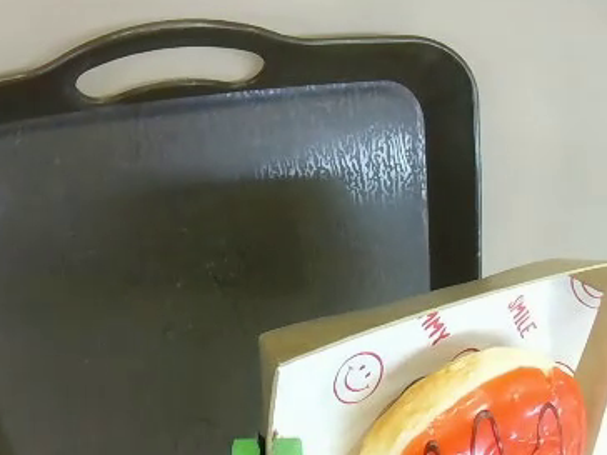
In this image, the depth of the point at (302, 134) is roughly 29.9 centimeters.
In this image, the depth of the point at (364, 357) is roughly 15.2 centimeters.
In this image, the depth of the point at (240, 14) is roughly 28.3 centimeters.
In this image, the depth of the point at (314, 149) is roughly 30.2 centimeters.
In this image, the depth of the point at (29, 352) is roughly 28.5 centimeters.
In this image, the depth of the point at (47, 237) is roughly 27.7 centimeters.
